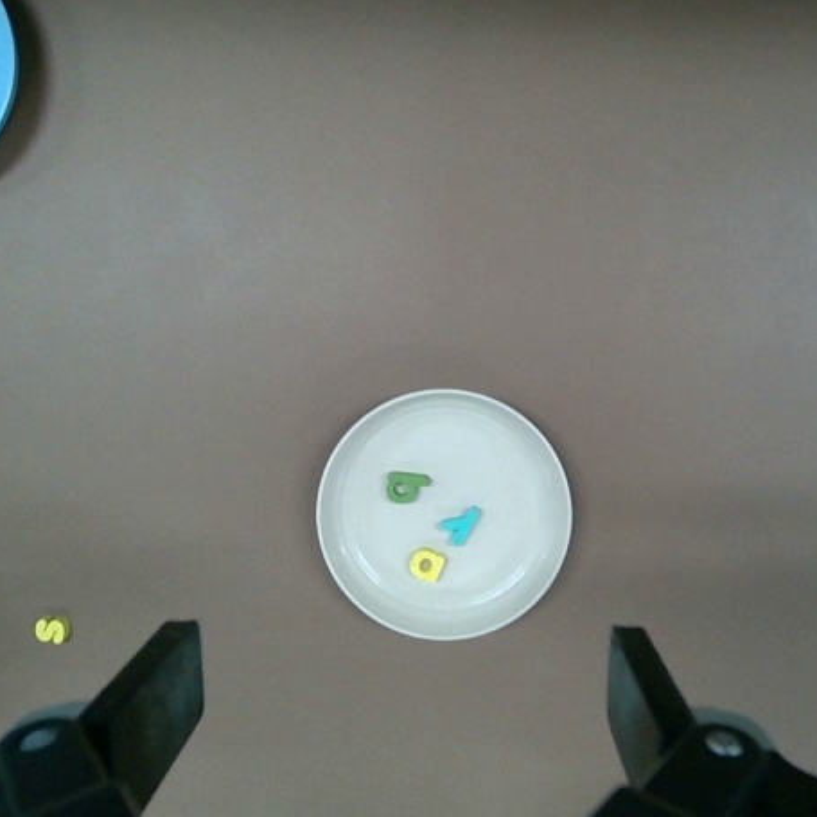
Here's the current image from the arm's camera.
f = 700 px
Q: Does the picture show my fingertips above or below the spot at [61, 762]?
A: above
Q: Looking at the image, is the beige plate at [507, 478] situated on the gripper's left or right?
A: right
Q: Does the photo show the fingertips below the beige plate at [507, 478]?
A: yes
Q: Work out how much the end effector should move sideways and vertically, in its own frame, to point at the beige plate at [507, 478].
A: right: 5.4 centimeters, down: 5.7 centimeters
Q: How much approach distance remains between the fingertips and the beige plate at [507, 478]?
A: about 38.6 centimeters
